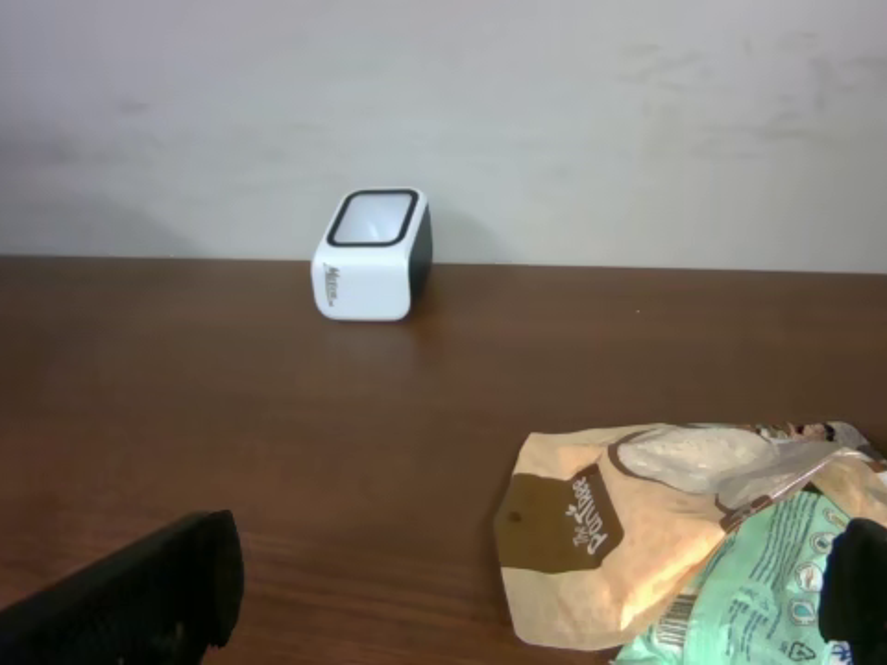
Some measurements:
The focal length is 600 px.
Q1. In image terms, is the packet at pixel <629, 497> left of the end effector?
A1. No.

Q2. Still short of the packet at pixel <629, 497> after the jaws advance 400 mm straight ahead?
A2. No.

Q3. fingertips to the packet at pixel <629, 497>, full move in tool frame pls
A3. Right by 50 mm, down by 124 mm, forward by 160 mm.

